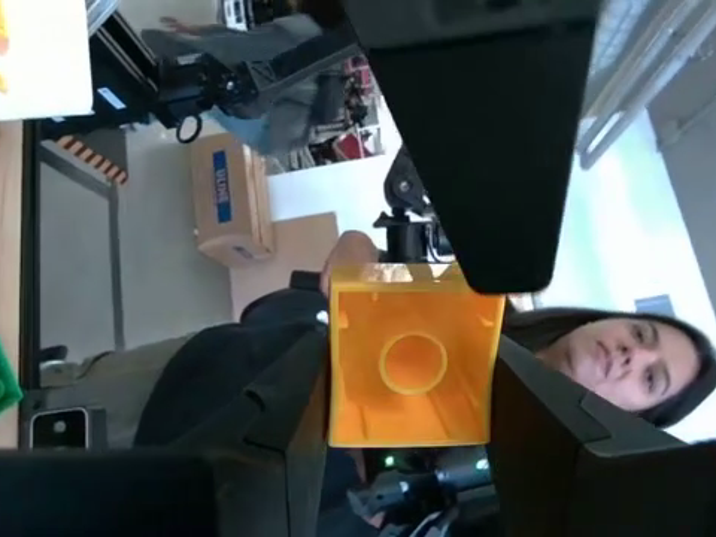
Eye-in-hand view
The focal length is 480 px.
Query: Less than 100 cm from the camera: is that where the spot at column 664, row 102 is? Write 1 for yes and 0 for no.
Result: 0
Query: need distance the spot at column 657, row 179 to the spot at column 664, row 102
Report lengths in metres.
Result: They're about 0.502 m apart.
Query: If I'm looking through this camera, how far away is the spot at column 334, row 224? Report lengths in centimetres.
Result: Roughly 351.3 cm from the viewpoint.
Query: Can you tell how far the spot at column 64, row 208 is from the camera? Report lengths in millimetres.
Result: Depth: 1684 mm.
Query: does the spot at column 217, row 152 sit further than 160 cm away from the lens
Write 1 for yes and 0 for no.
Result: 1
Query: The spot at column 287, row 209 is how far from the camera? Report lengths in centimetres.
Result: The depth is 357.9 cm.
